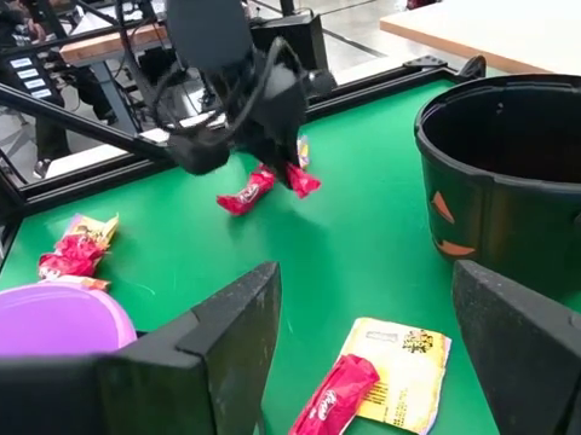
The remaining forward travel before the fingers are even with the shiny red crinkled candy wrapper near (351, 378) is 11.8cm.
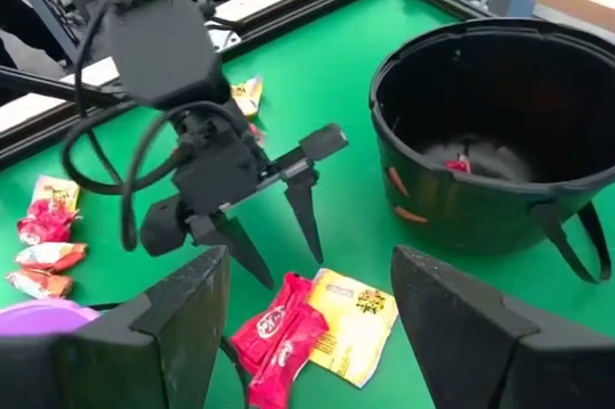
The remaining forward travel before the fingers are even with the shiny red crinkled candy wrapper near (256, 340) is 15.3cm.
